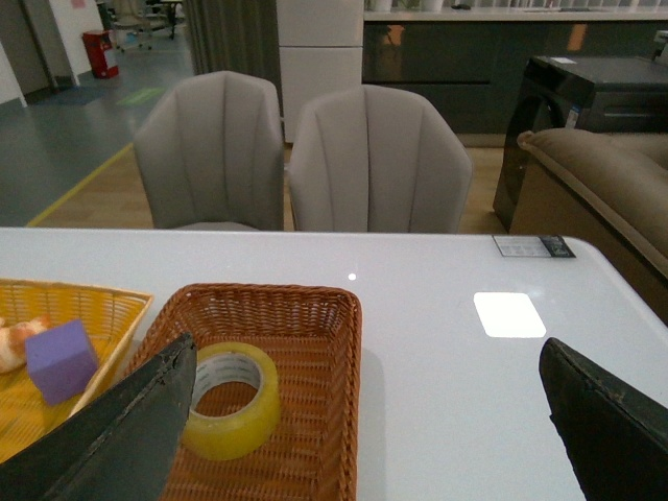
Does the camera see the point at (468, 400) at a greater distance than the table at (449, 343)? (yes/no)
Answer: no
Does the camera see the point at (166, 359) at a greater distance than the point at (380, 134)? (yes/no)
Answer: no
Does the camera see the point at (583, 325) at a greater distance than the point at (228, 109)? (yes/no)
Answer: no
The point at (468, 400) and the table at (449, 343): distance, in inches?
Answer: 3.7 inches
In this image, is the point at (435, 188) over 30 inches away from the camera? (yes/no)
Answer: yes
Range to the point at (371, 109), in inches?
Answer: 39.5 inches
